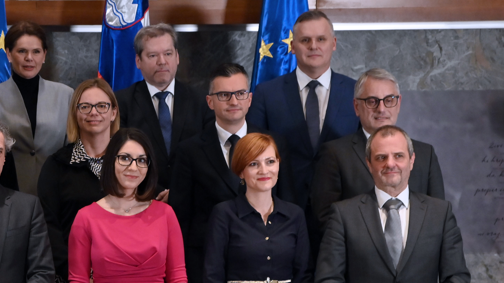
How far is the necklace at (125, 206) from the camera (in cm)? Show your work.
Endpoints: (102, 205), (149, 204)
Real span ≈ 18.5 cm
Span in the image = sqrt((149 - 102)^2 + (205 - 204)^2) = 47 px
Focal length ≈ 1960 px
Depth = focal length * real span / span in the image = 1960 * 18.5 / 47 = 771.5 cm
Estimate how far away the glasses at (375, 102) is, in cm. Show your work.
Endpoints: (357, 99), (399, 95)
Real span ≈ 17.7 cm
Span in the image = sqrt((399 - 357)^2 + (99 - 95)^2) = 42 px
Depth = focal length * real span / span in the image = 1960 * 17.7 / 42 = 826.0 cm
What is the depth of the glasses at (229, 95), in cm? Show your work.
Endpoints: (210, 95), (249, 92)
Real span ≈ 16.4 cm
Span in the image = sqrt((249 - 210)^2 + (95 - 92)^2) = 39 px
Depth = focal length * real span / span in the image = 1960 * 16.4 / 39 = 824.2 cm
